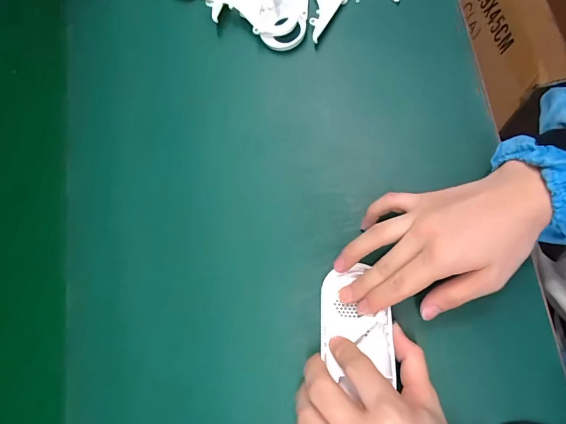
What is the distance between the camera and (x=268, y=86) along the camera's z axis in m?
0.415

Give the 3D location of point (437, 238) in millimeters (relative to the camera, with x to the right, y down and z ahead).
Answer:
(107, 18, 250)

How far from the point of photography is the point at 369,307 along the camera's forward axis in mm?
281

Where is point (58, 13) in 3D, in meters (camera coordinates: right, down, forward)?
(-0.219, -0.198, 0.420)

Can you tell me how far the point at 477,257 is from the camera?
24.5 cm

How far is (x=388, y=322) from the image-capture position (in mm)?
276

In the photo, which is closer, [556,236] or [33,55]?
[556,236]

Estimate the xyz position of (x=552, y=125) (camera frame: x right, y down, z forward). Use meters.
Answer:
(0.212, -0.068, 0.275)

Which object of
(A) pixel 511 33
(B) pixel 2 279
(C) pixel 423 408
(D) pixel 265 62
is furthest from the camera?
(A) pixel 511 33

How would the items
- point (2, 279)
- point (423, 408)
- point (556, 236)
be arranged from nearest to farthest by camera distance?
point (423, 408), point (556, 236), point (2, 279)

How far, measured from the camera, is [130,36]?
416 mm

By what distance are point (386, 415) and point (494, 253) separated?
0.416 feet

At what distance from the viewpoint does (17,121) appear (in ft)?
1.466

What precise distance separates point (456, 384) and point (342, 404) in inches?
4.72

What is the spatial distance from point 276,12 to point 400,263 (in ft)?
0.898

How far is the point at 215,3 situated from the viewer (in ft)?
1.245

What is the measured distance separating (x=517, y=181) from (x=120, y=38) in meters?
0.396

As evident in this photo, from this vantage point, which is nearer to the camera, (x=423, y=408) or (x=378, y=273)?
(x=423, y=408)

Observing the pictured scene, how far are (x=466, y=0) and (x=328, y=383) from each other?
64.3 cm

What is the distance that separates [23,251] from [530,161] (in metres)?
0.518

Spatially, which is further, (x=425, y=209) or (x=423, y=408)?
(x=425, y=209)

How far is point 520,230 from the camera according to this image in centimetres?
24.3

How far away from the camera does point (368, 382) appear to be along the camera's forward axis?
0.231 metres
